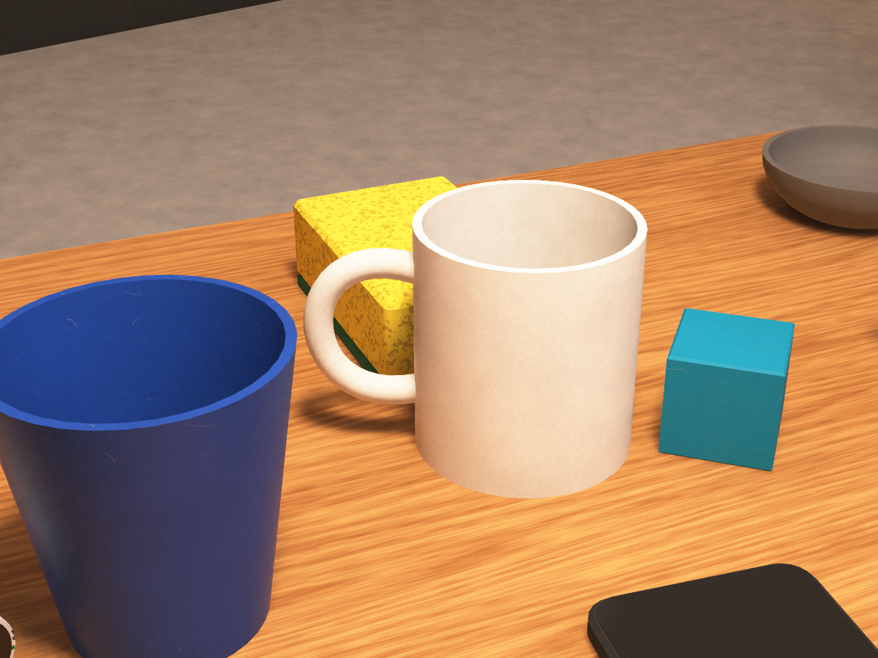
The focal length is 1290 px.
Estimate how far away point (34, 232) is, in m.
2.117
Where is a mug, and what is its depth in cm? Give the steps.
Position in the image: (507, 335)
Opposite edges: (302, 321), (637, 347)
Size in the image = sqrt((637 - 302)^2 + (347 - 321)^2) = 336 px
Actual size: about 11.0 cm
Distance = focal length * actual size / size in the image = 1290 * 11.0 / 336 = 42.2 cm
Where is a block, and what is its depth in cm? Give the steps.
Position in the image: (726, 388)
Opposite edges: (713, 461), (734, 314)
Size in the image = sqrt((734 - 713)^2 + (461 - 314)^2) = 148 px
Actual size: about 5.2 cm
Distance = focal length * actual size / size in the image = 1290 * 5.2 / 148 = 45.3 cm
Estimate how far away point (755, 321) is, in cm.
44.6
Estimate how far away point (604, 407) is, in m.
0.413
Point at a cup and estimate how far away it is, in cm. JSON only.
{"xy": [156, 490], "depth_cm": 30.8}
